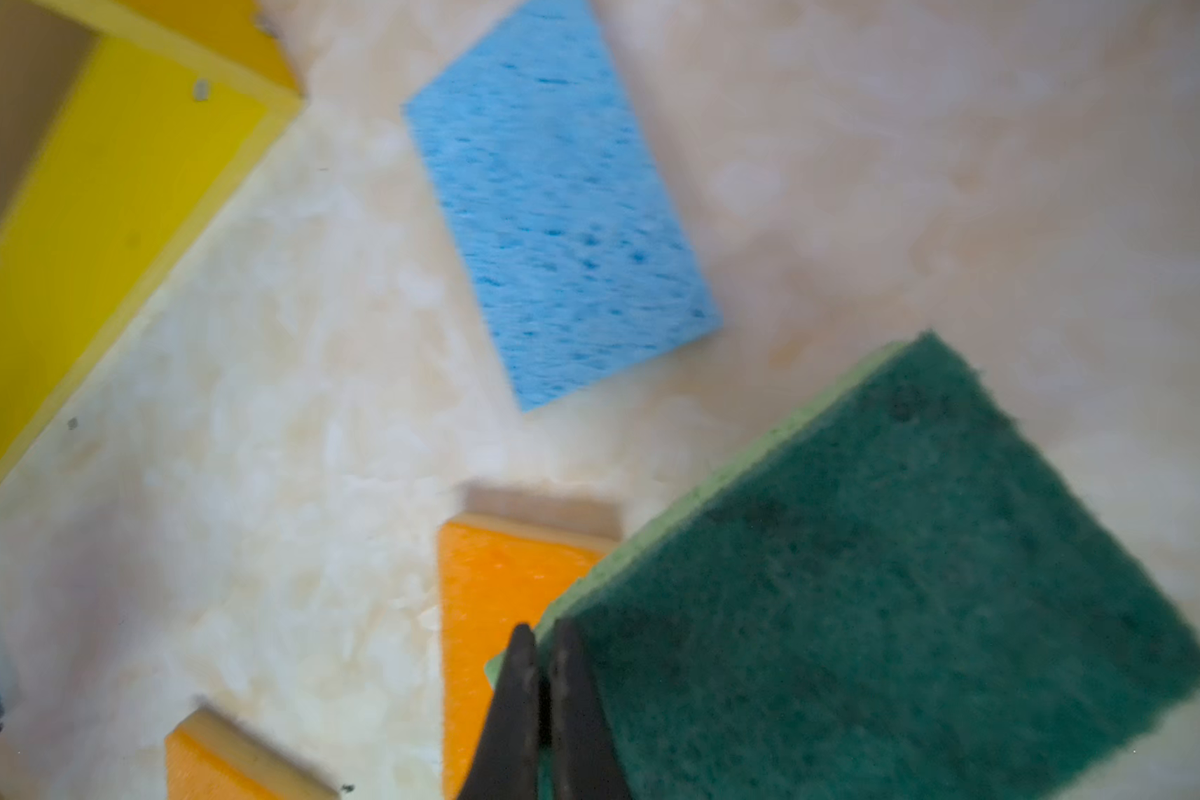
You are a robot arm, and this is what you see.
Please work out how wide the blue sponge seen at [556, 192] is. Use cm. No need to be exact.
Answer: 7
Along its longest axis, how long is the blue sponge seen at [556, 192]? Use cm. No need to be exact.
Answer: 12
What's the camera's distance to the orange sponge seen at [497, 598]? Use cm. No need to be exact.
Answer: 18
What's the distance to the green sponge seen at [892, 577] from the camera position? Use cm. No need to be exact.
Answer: 8
